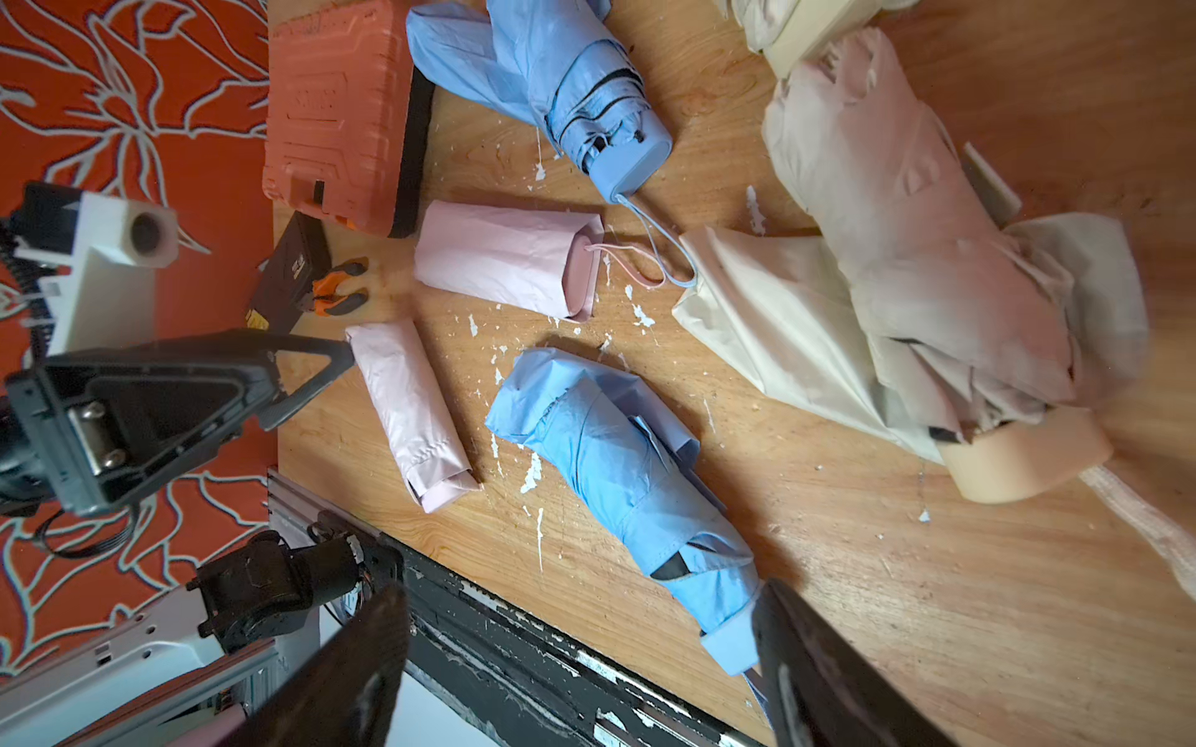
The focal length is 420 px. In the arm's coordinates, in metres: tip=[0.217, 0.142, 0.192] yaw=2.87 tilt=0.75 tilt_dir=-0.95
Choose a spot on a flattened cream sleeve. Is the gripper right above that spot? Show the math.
Flattened cream sleeve: at (777, 337)
Spot straight below the gripper: (772, 455)
Error right in the picture ≈ 0.007 m
Error up in the picture ≈ 0.062 m
Picture right, in the arm's axes = (cos(yaw), sin(yaw)) = (cos(2.87), sin(2.87)) = (-0.963, 0.268)
Picture up, in the arm's axes = (-sin(yaw), cos(yaw)) = (-0.268, -0.963)
Move = error right * picture right + error up * picture up = 0.007 * (-0.963, 0.268) + 0.062 * (-0.268, -0.963) = (-0.023, -0.058) m
New position = tip + move = (0.217, 0.142) + (-0.023, -0.058) = (0.194, 0.084) m
Distance to move = sqrt((-0.023)^2 + (-0.058)^2) = 0.062 m
Lined up (within 0.02 m)? 0.062 >= 0.02, so no
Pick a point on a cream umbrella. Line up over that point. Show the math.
Cream umbrella: at (919, 245)
Spot straight below the gripper: (772, 455)
Error right in the picture ≈ 0.063 m
Error up in the picture ≈ 0.092 m
Picture right, in the arm's axes = (cos(yaw), sin(yaw)) = (cos(2.87), sin(2.87)) = (-0.963, 0.268)
Picture up, in the arm's axes = (-sin(yaw), cos(yaw)) = (-0.268, -0.963)
Move = error right * picture right + error up * picture up = 0.063 * (-0.963, 0.268) + 0.092 * (-0.268, -0.963) = (-0.085, -0.072) m
New position = tip + move = (0.217, 0.142) + (-0.085, -0.072) = (0.132, 0.070) m
Distance to move = sqrt((-0.085)^2 + (-0.072)^2) = 0.111 m
Lined up already (within 0.02 m)? 0.111 >= 0.02, so no
